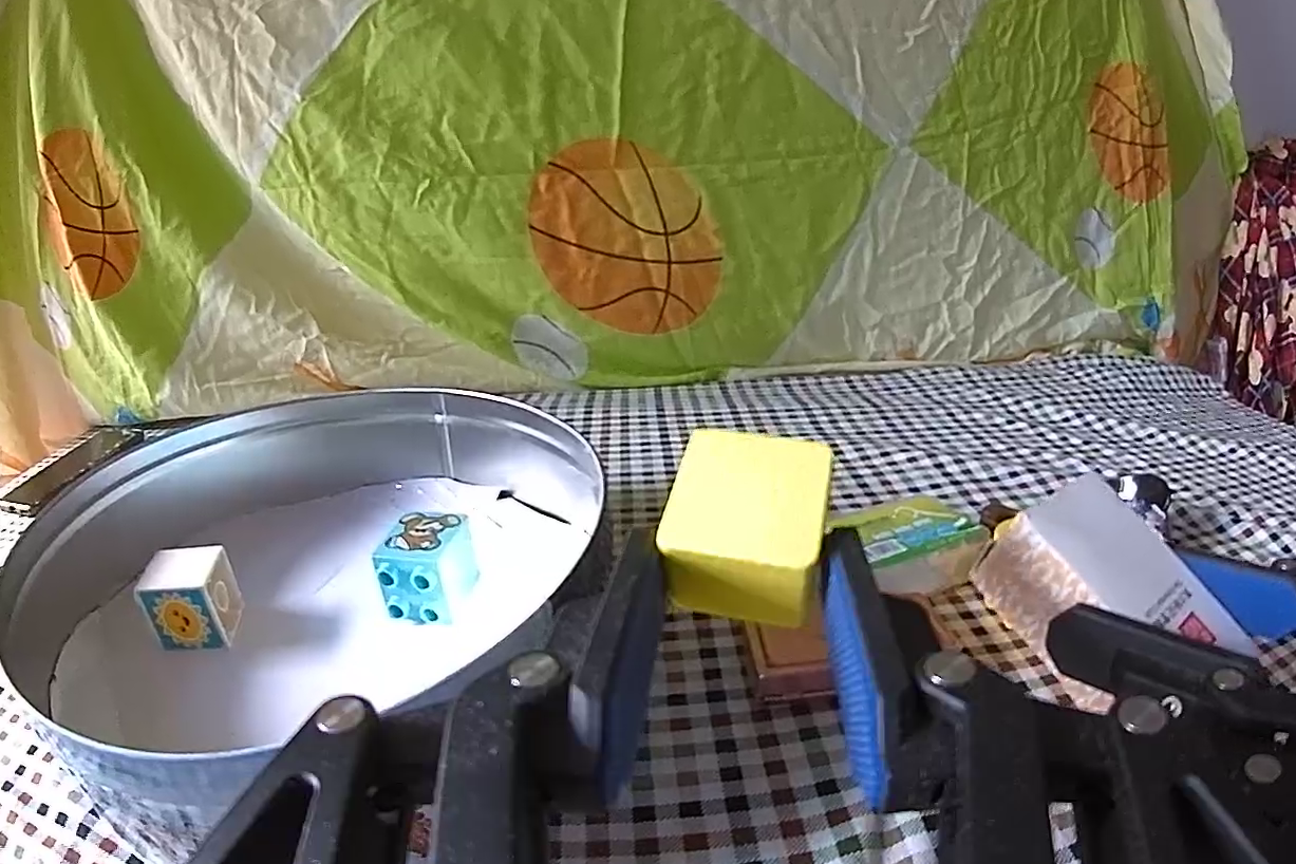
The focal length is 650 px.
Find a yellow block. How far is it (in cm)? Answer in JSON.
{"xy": [739, 531], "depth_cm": 11.1}
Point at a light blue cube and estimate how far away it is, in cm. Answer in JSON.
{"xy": [429, 565], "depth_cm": 21.6}
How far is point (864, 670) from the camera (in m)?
0.080
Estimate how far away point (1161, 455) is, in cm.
40.5
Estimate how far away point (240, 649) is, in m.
0.185
